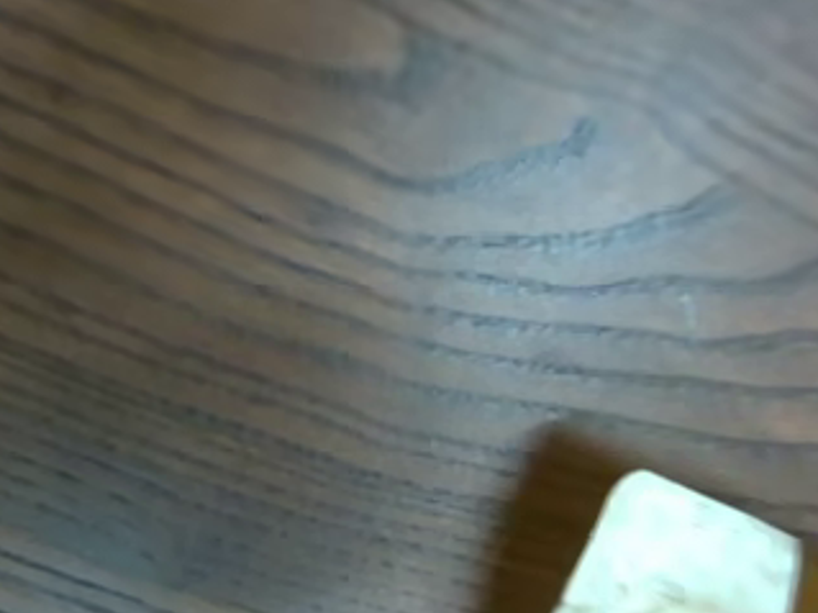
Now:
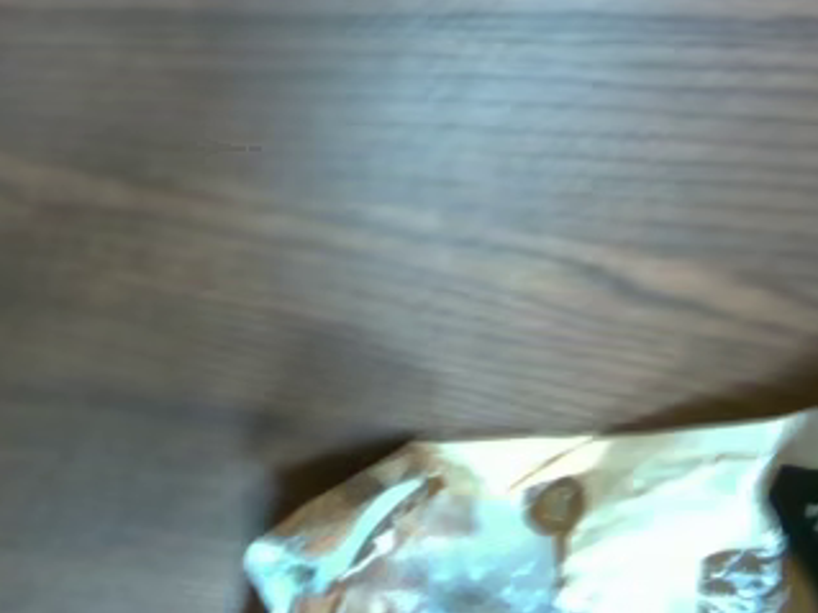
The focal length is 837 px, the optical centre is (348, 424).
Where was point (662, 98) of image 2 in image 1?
out of view
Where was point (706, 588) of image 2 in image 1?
out of view
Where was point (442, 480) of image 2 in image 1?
out of view
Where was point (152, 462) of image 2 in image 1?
out of view
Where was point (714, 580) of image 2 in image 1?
out of view
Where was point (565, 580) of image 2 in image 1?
out of view
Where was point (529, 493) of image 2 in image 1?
out of view
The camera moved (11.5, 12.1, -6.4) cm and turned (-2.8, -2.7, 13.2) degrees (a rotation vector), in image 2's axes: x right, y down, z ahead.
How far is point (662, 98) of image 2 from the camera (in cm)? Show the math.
In image 1: out of view, so can't triangulate
Depth by eye ≈ 26.1 cm
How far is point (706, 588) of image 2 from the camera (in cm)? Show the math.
In image 1: out of view, so can't triangulate
Depth by eye ≈ 27.8 cm
